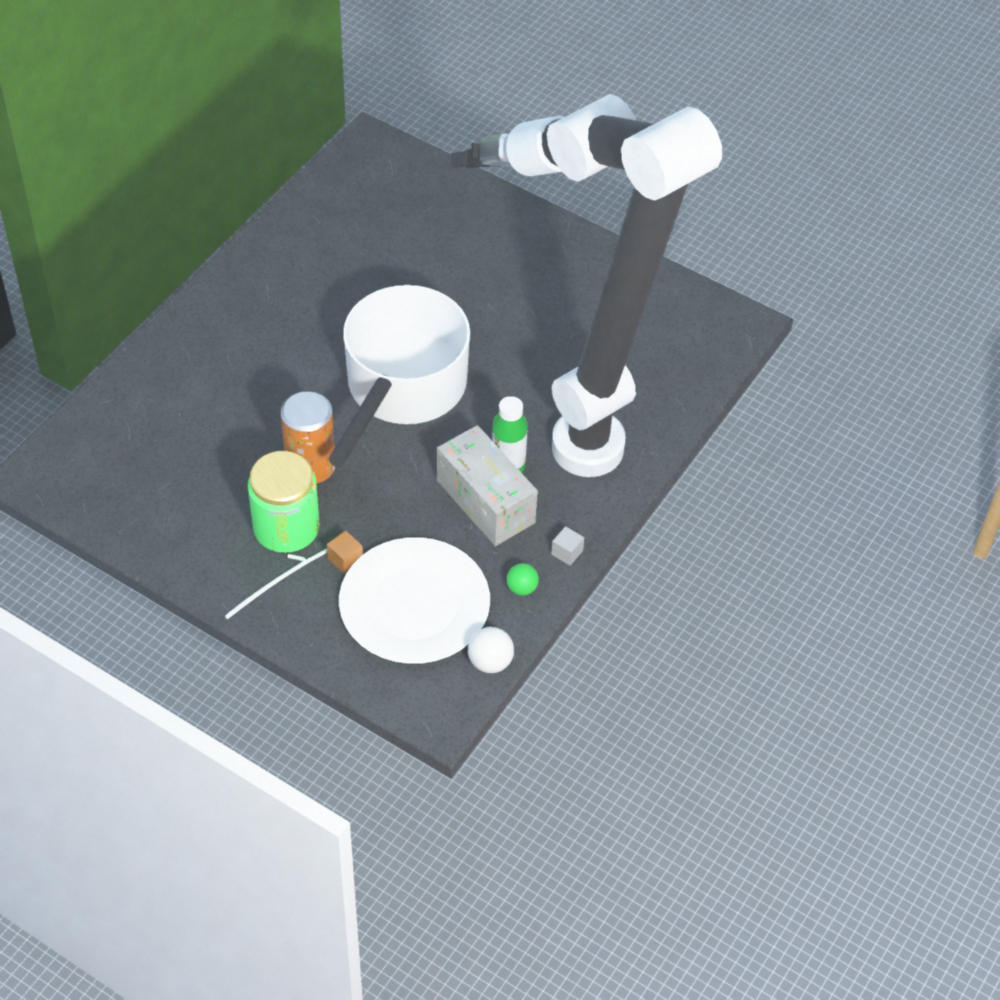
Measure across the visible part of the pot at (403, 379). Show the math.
Actual size ≈ 16.0 cm
Opposite edges: (347, 372), (464, 387)
Apparent size = sqrt((464 - 347)^2 + (387 - 372)^2) = 118 px
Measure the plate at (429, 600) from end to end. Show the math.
Actual size ≈ 18.9 cm
Opposite edges: (340, 600), (489, 600)
Apparent size = 489 - 340 = 149 px
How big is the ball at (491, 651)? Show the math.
Actual size ≈ 5.5 cm
Opposite edges: (491, 627), (491, 672)
Apparent size = 672 - 627 = 45 px
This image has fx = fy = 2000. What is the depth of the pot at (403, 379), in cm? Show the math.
Distance from the camera = focal length * actual size / apparent size = 2000 * 16.0 / 118 = 271.2 cm
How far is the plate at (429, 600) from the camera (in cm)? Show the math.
Distance from the camera = focal length * actual size / apparent size = 2000 * 18.9 / 149 = 253.7 cm
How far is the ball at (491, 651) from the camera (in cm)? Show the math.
Distance from the camera = focal length * actual size / apparent size = 2000 * 5.5 / 45 = 244.4 cm
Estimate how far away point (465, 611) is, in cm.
254.2
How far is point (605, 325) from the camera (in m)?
2.438
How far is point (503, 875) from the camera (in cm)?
325.7
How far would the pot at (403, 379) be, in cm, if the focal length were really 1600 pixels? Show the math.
Distance from the camera = focal length * actual size / apparent size = 1600 * 16.0 / 118 = 216.9 cm
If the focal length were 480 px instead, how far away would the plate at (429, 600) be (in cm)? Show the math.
Distance from the camera = focal length * actual size / apparent size = 480 * 18.9 / 149 = 60.9 cm
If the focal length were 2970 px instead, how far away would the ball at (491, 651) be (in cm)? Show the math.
Distance from the camera = focal length * actual size / apparent size = 2970 * 5.5 / 45 = 363.0 cm
